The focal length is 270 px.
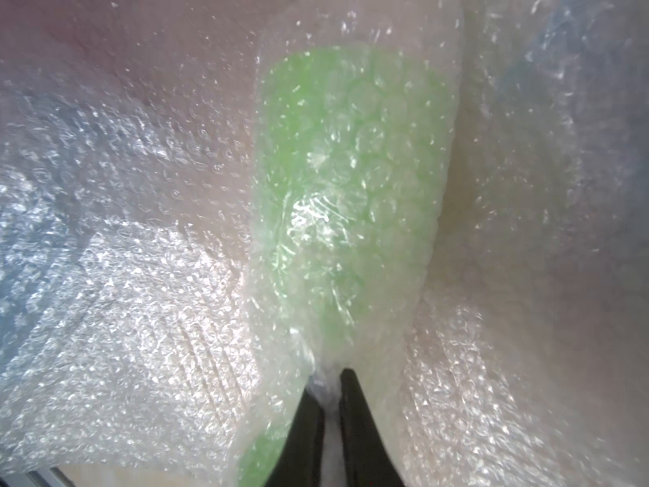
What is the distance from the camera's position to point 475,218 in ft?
0.402

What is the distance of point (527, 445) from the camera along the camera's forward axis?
123 millimetres

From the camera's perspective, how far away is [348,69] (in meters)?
0.086

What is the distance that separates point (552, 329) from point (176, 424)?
0.647 ft

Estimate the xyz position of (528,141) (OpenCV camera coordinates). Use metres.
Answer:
(0.082, -0.039, 0.108)

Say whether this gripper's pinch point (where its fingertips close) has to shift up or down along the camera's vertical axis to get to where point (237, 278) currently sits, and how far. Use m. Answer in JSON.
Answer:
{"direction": "up", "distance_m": 0.033}

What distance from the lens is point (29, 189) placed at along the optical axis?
0.142 m

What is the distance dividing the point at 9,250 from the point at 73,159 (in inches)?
2.21

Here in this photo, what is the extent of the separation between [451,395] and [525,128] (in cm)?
11.5

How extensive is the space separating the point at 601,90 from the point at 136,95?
202 millimetres

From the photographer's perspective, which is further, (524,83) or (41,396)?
(41,396)

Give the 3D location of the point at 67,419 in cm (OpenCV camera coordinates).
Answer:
(-15.5, 9.9, 16.7)

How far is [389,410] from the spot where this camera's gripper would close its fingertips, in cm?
5.5

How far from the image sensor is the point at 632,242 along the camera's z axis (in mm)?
107

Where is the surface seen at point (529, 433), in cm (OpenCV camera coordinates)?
(9.3, 8.0, 12.3)

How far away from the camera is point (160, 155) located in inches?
5.61

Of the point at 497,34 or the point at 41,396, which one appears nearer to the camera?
the point at 497,34

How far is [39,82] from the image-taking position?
0.137 metres

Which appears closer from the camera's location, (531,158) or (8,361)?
(531,158)

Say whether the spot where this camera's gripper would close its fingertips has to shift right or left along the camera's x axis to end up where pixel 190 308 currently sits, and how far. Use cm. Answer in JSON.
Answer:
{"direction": "left", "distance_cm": 7.5}

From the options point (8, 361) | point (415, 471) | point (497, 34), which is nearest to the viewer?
point (497, 34)

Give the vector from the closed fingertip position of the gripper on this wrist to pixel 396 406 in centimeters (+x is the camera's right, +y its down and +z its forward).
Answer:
(3.4, 2.6, 4.0)

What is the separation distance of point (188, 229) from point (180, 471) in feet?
0.437

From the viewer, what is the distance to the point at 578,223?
112mm

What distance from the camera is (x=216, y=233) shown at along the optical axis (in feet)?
0.464

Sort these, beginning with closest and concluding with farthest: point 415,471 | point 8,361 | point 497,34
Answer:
1. point 497,34
2. point 415,471
3. point 8,361
